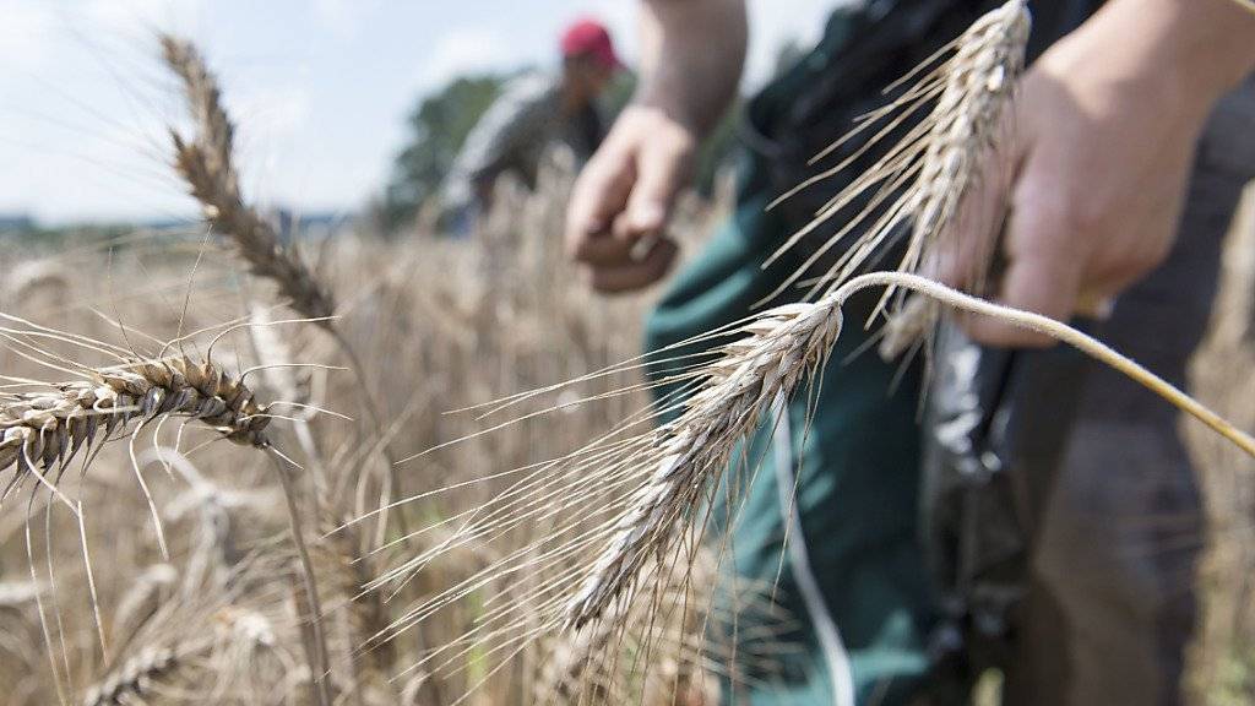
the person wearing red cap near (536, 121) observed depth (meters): 4.80
